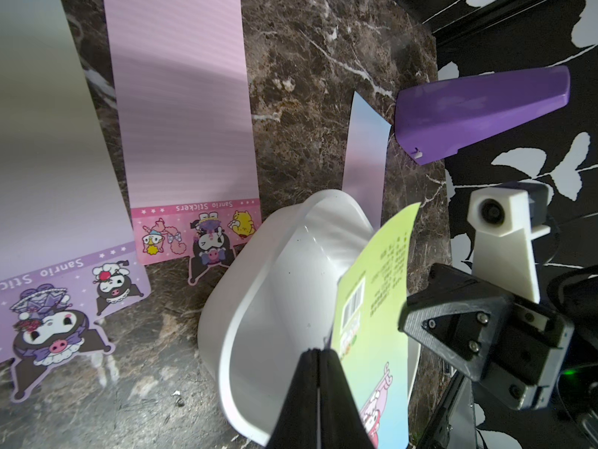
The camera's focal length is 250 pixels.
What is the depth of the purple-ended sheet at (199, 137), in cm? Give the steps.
Real size ~ 9.3 cm
Edges: (122, 145), (251, 132)
Size in pixels = sqrt((251 - 122)**2 + (145 - 132)**2) = 130 px
Distance = focal length * real size / size in pixels = 250 * 9.3 / 130 = 17.9 cm
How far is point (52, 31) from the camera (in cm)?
13.5
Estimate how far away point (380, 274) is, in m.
0.133
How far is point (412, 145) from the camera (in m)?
0.408
